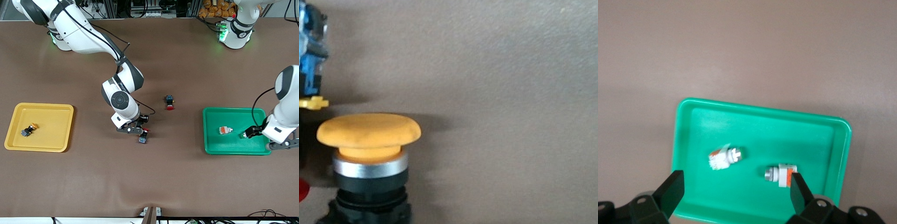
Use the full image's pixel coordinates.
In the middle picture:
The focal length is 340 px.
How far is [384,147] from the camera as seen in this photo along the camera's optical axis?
11.8 cm

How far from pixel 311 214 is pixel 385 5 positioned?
0.332 ft

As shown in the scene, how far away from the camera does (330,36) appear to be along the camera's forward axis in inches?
5.58

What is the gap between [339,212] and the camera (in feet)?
0.407

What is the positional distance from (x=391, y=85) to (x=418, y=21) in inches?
1.12

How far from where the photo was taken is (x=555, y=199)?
15.3cm

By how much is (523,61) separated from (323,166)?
99 millimetres

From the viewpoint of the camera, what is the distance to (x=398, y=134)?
119 millimetres

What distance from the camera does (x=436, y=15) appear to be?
0.142 metres

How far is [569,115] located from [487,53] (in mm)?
43

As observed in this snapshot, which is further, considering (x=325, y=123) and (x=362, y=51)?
(x=362, y=51)

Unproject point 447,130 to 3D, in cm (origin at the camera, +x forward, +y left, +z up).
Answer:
(14.8, 0.1, -0.8)

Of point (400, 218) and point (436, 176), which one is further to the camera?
point (436, 176)

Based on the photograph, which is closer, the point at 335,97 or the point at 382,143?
the point at 382,143

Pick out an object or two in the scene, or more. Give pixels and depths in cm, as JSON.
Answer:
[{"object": "yellow-capped button", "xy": [369, 199], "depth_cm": 11.8}]

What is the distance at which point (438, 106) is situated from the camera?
5.77 inches

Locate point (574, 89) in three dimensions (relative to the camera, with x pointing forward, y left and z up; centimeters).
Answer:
(14.8, -5.1, 0.9)

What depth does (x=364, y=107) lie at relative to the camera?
145 millimetres
